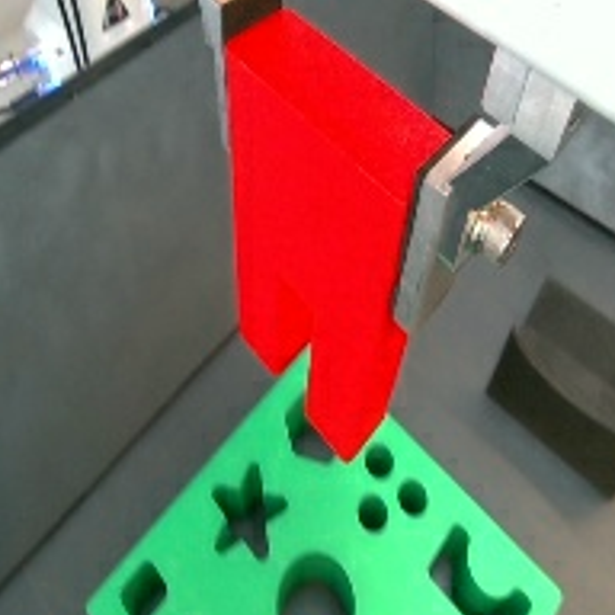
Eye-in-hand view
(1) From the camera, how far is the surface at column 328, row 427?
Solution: ~0.195 m
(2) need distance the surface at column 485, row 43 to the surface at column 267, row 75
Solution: ~0.562 m
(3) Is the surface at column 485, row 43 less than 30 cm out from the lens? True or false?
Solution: false
